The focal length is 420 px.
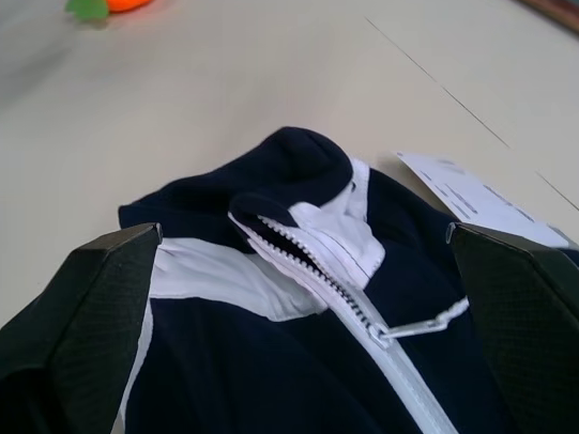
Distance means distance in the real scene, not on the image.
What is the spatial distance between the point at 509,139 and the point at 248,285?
0.26 meters

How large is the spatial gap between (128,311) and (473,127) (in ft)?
1.15

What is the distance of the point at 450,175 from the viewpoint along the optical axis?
30.9 cm

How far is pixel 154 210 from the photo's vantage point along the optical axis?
0.765ft

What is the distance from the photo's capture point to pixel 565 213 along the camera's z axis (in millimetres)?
304

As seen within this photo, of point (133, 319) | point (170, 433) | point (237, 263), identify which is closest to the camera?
point (133, 319)

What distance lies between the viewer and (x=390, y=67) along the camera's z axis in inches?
16.62

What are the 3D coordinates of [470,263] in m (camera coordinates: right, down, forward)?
(0.040, 0.010, 0.095)

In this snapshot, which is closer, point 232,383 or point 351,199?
point 232,383

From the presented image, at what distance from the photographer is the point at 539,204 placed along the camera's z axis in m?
0.31

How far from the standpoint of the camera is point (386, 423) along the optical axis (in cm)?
16.7

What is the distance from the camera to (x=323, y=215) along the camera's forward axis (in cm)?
21.9

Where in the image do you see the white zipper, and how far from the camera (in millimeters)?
[362,315], 192 millimeters

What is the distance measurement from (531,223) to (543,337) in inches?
9.73

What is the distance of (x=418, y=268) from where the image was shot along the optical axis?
0.21m

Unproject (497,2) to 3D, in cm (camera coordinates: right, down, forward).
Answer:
(26.3, -27.2, 53.2)

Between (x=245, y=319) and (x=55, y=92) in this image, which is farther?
(x=55, y=92)

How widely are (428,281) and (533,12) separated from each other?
479mm
